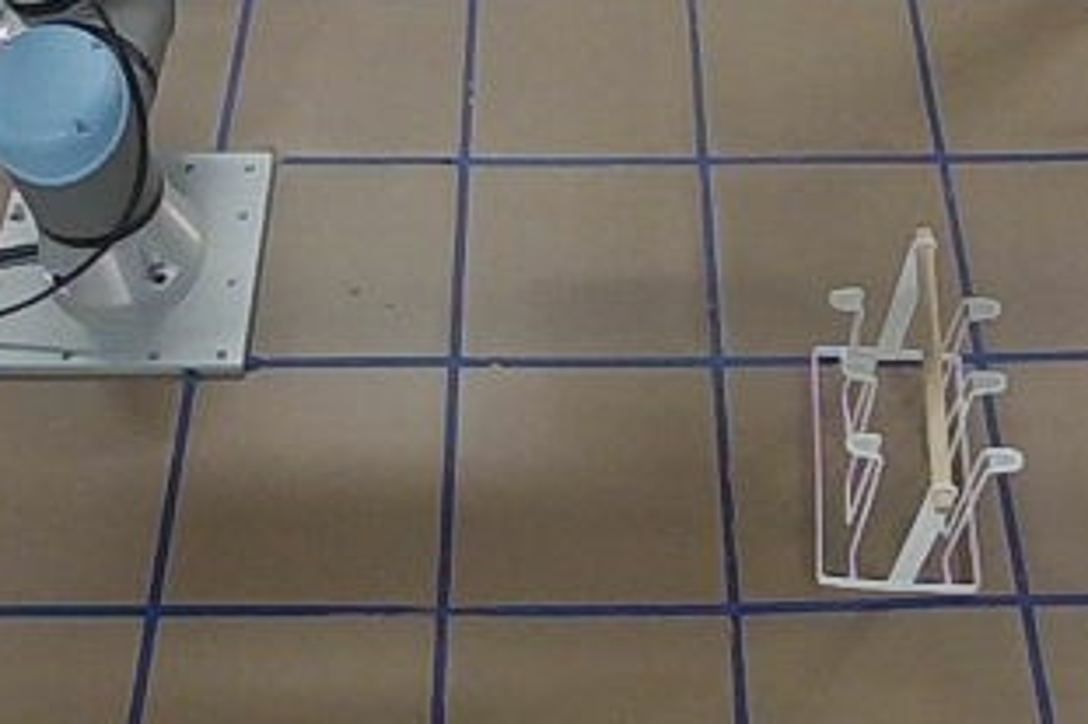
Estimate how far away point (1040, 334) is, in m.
1.189
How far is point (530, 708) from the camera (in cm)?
102.1
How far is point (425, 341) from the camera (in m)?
1.190
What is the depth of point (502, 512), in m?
1.106
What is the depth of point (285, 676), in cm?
103.5
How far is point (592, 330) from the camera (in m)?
1.195
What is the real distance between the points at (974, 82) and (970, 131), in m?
0.069
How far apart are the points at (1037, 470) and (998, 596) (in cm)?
12.9
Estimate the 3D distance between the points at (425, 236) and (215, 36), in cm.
36.2
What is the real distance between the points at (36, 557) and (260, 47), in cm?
60.1
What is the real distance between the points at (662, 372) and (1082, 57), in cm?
59.6
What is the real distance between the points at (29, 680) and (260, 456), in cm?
25.8
